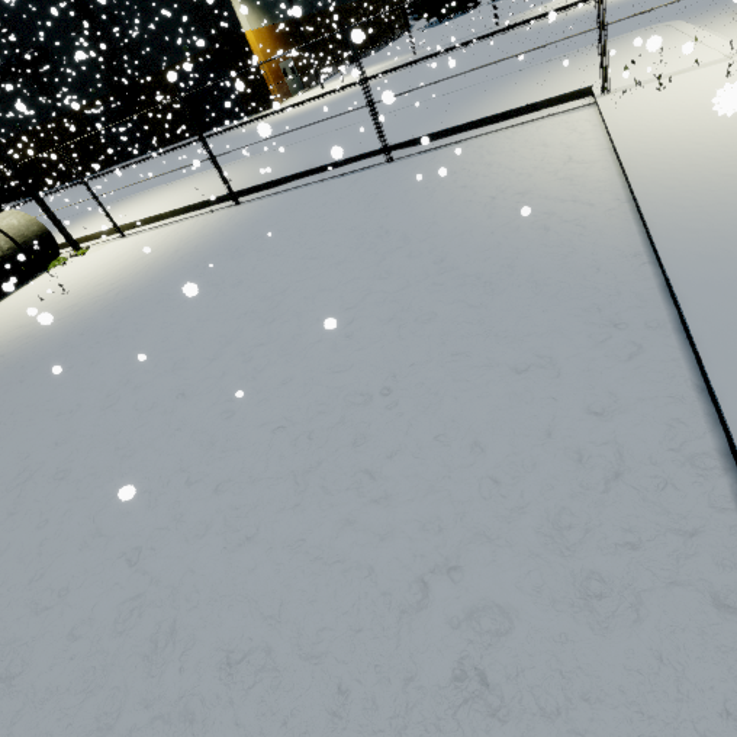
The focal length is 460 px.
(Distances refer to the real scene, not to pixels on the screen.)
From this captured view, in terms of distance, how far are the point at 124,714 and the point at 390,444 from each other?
103 inches

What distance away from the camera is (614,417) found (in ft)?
11.7

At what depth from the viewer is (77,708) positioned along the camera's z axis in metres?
3.44

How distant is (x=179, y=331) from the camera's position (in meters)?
8.09

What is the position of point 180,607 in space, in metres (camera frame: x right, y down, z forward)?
(-1.44, 1.84, 3.76)

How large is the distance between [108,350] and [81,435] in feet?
8.43

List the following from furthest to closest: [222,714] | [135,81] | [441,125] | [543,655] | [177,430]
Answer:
1. [135,81]
2. [441,125]
3. [177,430]
4. [222,714]
5. [543,655]

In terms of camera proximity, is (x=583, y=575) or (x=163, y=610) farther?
(x=163, y=610)

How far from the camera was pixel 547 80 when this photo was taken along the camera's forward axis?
40.8ft

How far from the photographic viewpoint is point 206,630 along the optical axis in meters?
3.51

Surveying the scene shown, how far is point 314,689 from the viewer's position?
9.60 ft

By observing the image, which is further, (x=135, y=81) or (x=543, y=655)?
(x=135, y=81)

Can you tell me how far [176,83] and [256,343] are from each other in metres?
40.1

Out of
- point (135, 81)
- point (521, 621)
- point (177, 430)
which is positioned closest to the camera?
point (521, 621)

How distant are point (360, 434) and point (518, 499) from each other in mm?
1665

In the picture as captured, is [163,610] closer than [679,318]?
Yes

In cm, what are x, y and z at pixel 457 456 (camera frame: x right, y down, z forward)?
(75, 73, 384)

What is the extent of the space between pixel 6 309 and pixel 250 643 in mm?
14485

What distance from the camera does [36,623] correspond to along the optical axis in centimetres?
419

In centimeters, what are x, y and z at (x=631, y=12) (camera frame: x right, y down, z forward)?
(1075, -1451, 1775)

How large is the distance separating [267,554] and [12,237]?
16.5 m

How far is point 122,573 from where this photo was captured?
425 centimetres

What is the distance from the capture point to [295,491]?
4.24 m
